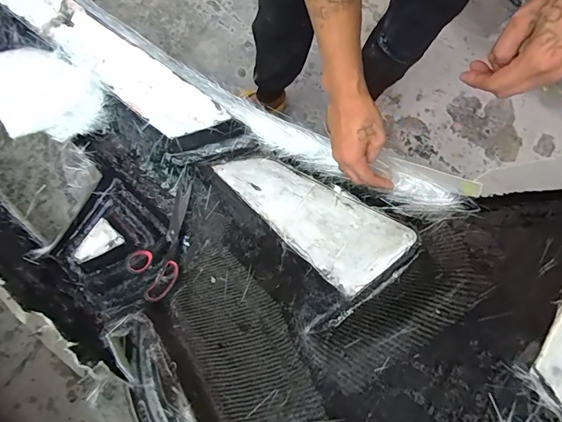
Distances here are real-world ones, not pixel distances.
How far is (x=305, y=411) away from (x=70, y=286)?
51.0cm

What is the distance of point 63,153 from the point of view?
3.380 ft

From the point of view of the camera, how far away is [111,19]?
2.660ft

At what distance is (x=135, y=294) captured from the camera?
69.2cm

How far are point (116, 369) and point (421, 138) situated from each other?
917 mm

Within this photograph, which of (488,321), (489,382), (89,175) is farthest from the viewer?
(89,175)

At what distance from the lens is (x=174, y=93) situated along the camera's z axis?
2.388 ft

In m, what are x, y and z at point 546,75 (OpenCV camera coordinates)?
(0.240, -0.125, 0.357)

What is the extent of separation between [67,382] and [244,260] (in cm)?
63.9

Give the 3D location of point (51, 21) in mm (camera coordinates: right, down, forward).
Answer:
(-502, -414, 773)

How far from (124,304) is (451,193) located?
0.56 metres

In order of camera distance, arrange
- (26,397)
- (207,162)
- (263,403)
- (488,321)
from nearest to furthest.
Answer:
1. (488,321)
2. (263,403)
3. (207,162)
4. (26,397)

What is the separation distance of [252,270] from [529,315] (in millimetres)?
355

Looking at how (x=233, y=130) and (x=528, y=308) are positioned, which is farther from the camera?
(x=233, y=130)

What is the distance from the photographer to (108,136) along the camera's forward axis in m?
0.78

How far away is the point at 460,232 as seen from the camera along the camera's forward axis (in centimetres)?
46.6

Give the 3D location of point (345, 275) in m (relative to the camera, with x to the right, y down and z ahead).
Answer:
(0.073, 0.072, 0.455)

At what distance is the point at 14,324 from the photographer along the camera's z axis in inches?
36.83

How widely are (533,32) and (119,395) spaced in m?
1.05

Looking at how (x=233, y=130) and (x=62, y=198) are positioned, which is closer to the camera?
(x=233, y=130)

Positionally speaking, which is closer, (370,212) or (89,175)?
(370,212)

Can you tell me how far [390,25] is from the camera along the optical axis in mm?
704

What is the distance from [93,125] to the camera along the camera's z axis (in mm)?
753
